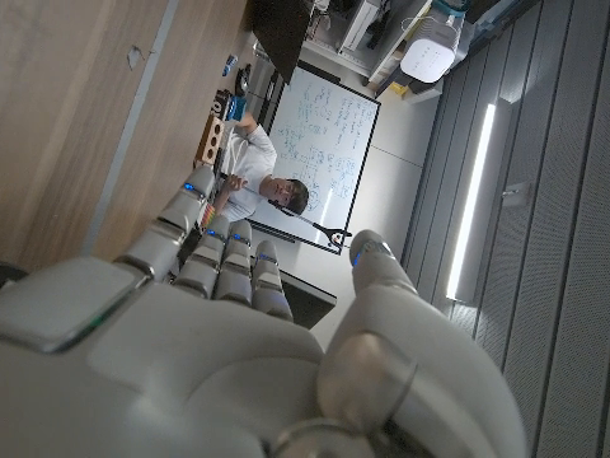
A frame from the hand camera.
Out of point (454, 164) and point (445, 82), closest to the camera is point (454, 164).
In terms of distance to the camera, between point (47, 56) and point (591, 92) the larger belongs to point (591, 92).
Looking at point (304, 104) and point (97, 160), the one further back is point (304, 104).
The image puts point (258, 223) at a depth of 195 centimeters.
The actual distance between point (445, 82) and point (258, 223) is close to 210 centimeters.
